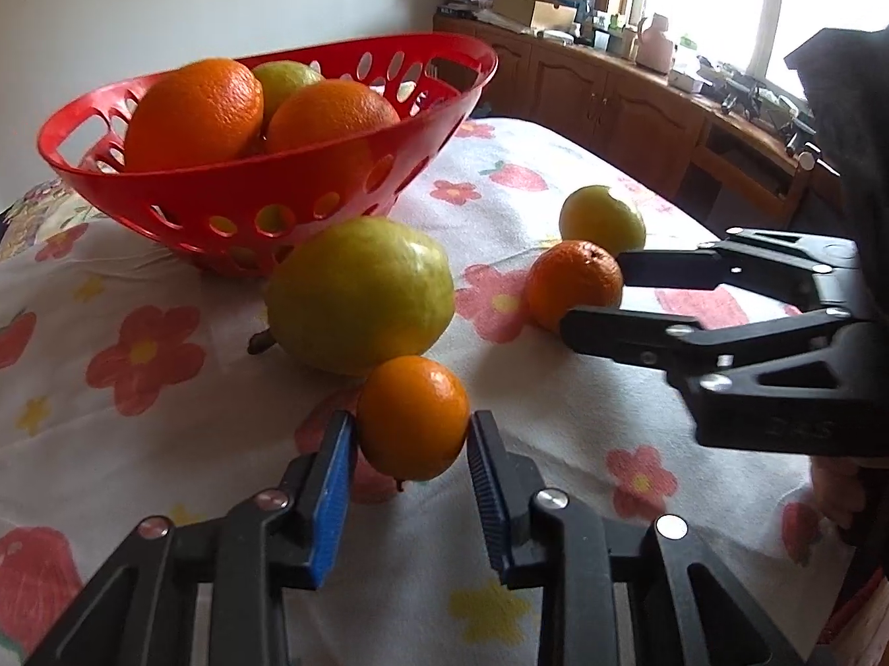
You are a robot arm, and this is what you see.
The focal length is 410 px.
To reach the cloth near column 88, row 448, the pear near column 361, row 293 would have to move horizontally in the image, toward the left.
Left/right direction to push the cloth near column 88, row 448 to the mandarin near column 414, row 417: right.
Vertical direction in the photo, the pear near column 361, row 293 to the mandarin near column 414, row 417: down.
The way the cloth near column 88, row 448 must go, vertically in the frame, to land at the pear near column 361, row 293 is up.
